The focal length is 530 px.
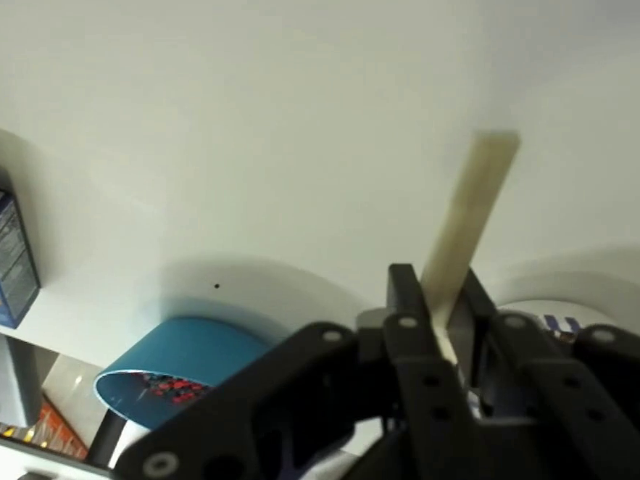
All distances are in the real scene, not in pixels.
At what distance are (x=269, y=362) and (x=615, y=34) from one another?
17.8cm

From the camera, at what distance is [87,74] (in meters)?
0.266

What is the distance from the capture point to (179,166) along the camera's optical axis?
305 mm

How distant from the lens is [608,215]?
263 mm

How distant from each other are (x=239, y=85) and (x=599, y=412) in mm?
209

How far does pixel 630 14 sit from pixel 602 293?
177mm

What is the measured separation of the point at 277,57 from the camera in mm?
233

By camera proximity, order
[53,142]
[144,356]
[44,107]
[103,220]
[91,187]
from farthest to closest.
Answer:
[144,356] > [103,220] > [91,187] > [53,142] > [44,107]

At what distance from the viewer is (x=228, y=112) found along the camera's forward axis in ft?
0.871

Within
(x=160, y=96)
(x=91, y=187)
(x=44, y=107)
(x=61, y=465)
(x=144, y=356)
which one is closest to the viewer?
(x=160, y=96)

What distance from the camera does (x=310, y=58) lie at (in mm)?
230

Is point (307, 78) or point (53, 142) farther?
point (53, 142)

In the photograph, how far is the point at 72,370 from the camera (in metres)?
2.817

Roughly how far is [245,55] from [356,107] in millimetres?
55

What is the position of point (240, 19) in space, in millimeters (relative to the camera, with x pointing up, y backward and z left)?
(92, -224, 33)

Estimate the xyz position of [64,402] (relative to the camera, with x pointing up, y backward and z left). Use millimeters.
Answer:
(-996, -3285, 1563)

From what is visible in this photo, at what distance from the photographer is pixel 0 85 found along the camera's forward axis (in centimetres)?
28.6

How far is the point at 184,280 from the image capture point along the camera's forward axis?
1.343ft

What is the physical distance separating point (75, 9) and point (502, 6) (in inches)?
7.13

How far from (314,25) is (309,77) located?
0.025 metres

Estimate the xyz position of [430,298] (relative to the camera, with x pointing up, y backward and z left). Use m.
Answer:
(-0.017, -0.157, -0.033)

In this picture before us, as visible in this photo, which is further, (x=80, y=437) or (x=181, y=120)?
(x=80, y=437)

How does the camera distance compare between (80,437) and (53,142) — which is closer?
(53,142)
